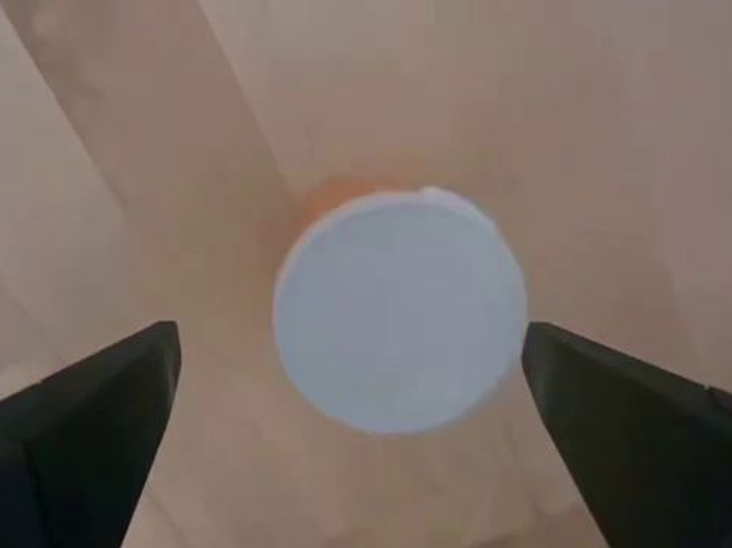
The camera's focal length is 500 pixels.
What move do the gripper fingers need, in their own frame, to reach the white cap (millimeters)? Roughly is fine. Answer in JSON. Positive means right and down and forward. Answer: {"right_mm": 7, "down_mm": -23, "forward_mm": -17}
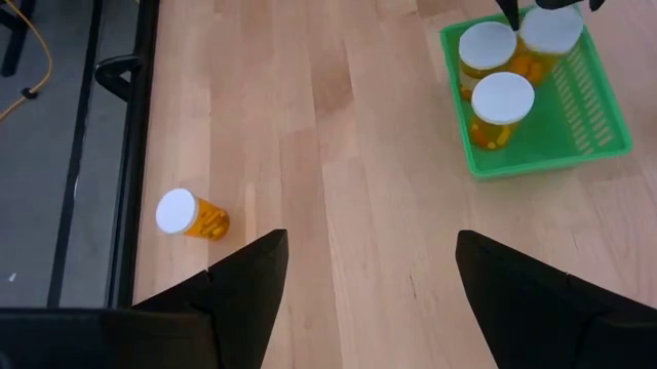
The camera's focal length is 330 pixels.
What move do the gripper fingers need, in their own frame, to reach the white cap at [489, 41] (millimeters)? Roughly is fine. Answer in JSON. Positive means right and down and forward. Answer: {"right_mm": 125, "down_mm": -77, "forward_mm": 214}
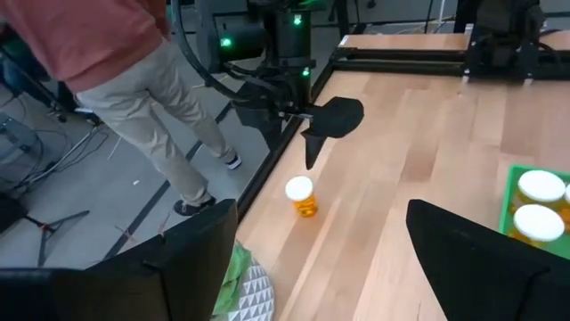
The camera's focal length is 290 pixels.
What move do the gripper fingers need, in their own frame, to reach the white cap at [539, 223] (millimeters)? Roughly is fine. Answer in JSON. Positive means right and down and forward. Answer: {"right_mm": 288, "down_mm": 127, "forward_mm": 199}
